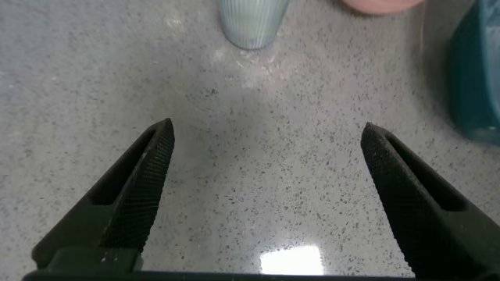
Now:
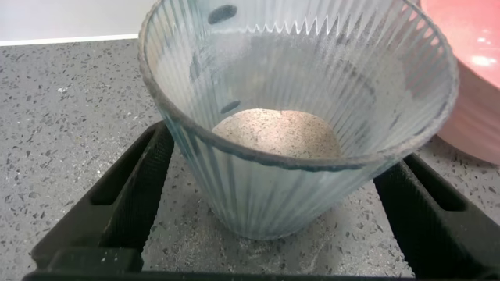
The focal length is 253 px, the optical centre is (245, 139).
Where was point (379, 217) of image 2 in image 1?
[306, 41]
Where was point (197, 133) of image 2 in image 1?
out of view
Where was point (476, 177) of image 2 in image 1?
[360, 22]
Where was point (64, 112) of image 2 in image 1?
out of view
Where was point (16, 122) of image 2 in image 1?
out of view
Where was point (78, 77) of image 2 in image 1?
out of view
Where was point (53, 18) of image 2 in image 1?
out of view
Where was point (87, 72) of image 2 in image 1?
out of view
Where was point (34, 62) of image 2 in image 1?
out of view
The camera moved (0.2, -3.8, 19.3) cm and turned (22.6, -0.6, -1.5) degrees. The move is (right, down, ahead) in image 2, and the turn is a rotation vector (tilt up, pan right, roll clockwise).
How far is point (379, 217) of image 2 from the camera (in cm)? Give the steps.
In image 1: (306, 41)
Lens distortion: small
Corrected for the turn = (306, 41) rotated by (-22.6, 0.6, 1.5) degrees = (306, 147)
Disparity in x = 306 - 379 = -73 px
Pixels from centre = 306 - 245 = 61 px
Depth = (focal length * move right - pixels from centre * move ahead) / disparity = (253 * 0.2 - 61 * 19.3) / (-73) = (50.6 - 1177.3) / (-73) = -1126.7 / (-73) = 15.4 cm
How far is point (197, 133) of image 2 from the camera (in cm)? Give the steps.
In image 1: out of view, so can't triangulate
Depth ≈ 5.2 cm
